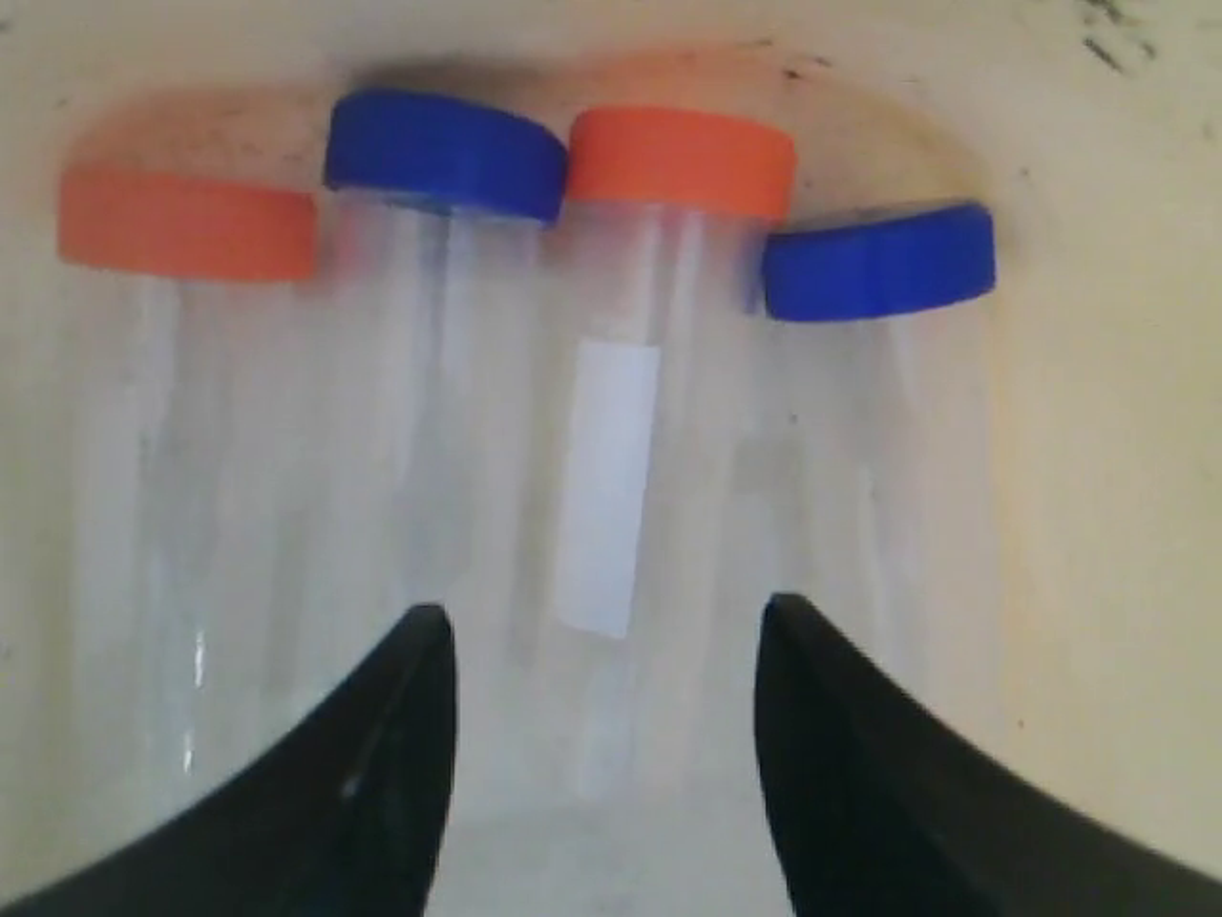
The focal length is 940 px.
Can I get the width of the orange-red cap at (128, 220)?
1.4cm.
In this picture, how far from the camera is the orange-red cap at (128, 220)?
12.9cm.
